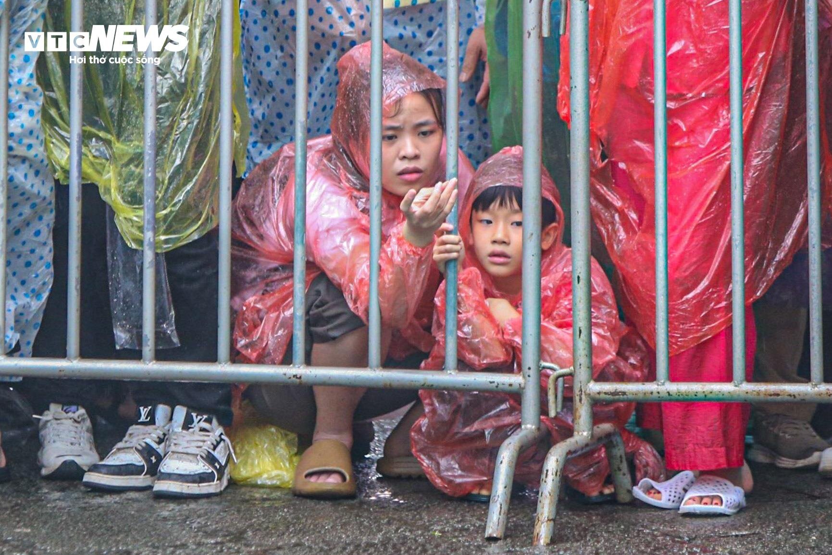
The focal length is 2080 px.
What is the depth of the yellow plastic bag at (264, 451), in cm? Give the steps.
Edge pixels: (233, 455), (298, 455)
Actual size ≈ 15.1 cm
Size in pixels = 298 − 233 = 65 px
Depth = focal length × actual size / size in pixels = 2080 × 15.1 / 65 = 483.2 cm
